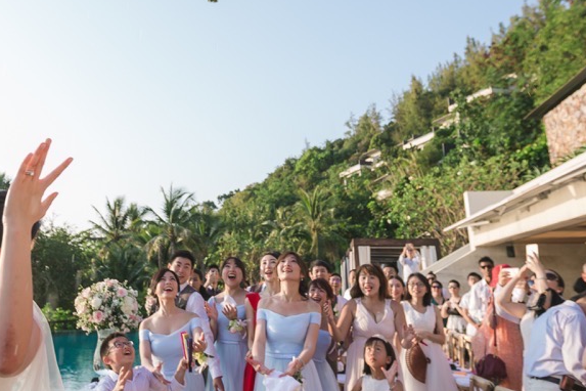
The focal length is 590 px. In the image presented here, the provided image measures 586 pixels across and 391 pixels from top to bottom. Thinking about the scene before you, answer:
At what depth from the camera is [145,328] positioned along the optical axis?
17.5ft

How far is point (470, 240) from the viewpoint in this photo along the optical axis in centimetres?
1985

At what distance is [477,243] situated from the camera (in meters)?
19.3

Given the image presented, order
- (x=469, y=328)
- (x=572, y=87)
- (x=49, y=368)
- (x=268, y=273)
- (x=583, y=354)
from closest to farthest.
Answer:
(x=49, y=368)
(x=583, y=354)
(x=268, y=273)
(x=469, y=328)
(x=572, y=87)

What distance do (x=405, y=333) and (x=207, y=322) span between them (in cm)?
198

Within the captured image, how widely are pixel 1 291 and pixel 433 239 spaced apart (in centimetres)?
2680

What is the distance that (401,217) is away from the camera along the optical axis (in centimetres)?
3251

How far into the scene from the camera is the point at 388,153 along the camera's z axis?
51.5 m

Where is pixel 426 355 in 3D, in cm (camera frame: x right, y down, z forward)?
(146, 177, 731)

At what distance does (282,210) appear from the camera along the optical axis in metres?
45.8

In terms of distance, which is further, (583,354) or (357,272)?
(357,272)

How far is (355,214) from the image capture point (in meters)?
44.6

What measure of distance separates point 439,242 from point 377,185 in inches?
848

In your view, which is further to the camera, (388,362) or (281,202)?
(281,202)

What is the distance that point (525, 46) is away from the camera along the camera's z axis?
43.6m

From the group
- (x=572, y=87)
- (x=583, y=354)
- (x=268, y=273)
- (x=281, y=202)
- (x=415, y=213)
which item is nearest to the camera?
(x=583, y=354)

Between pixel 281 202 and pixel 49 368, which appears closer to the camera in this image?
pixel 49 368

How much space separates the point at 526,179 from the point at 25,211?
27.8m

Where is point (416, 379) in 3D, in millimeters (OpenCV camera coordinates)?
(1310, 1989, 7165)

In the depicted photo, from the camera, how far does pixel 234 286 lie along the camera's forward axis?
678 centimetres

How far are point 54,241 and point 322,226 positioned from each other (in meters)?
18.3

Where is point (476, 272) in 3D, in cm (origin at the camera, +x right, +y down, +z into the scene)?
(548, 225, 1972)

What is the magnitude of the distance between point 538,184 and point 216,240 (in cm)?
3080
